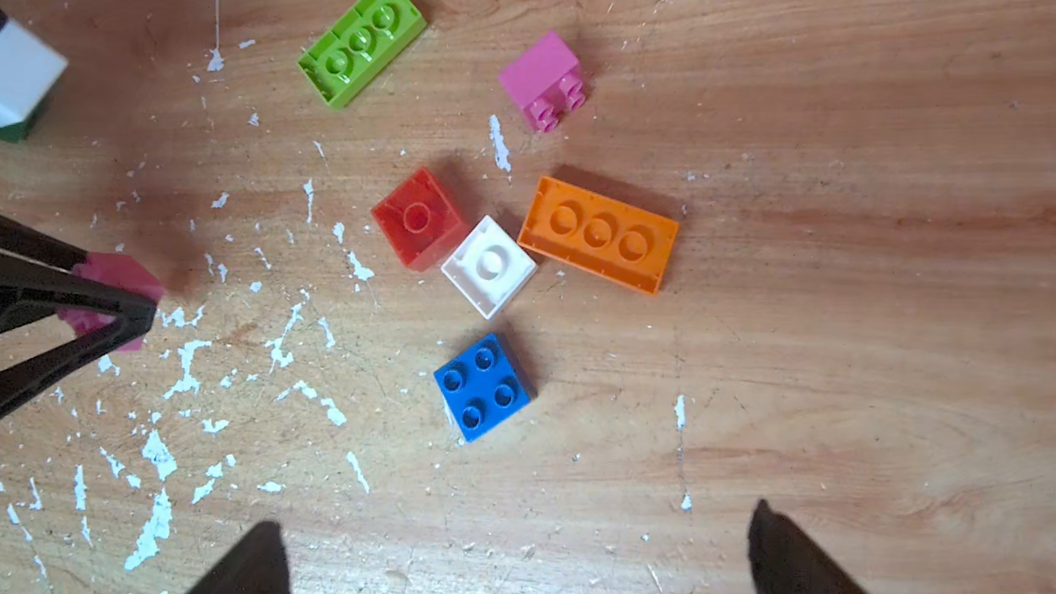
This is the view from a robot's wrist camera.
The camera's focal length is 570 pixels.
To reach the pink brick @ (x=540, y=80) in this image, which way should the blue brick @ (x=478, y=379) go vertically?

Up

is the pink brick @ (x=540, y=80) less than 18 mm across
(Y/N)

N

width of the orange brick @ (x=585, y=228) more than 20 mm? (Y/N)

Y

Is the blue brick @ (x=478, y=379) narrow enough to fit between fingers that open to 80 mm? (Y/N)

Y

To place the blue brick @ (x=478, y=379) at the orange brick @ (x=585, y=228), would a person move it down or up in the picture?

Up

